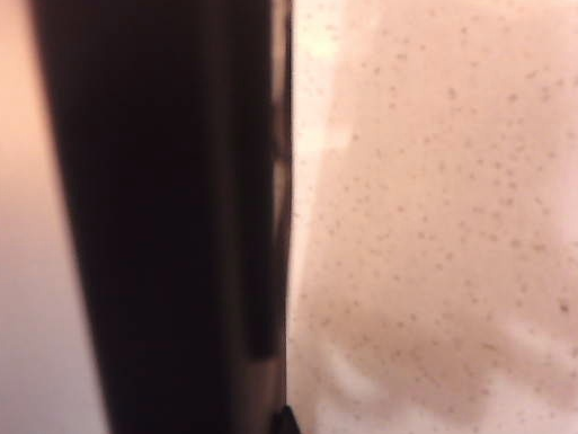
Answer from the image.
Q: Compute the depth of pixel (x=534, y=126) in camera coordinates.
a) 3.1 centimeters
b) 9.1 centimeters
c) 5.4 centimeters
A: b)
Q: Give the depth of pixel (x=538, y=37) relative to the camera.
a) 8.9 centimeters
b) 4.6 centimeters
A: a)
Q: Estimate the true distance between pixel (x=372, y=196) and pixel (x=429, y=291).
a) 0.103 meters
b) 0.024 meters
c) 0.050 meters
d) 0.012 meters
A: b)
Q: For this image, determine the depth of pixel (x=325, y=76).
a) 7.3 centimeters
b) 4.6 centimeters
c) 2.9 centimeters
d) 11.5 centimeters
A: d)
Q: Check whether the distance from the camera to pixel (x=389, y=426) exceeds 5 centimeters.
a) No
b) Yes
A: b)
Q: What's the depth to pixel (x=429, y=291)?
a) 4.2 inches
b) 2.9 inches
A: a)
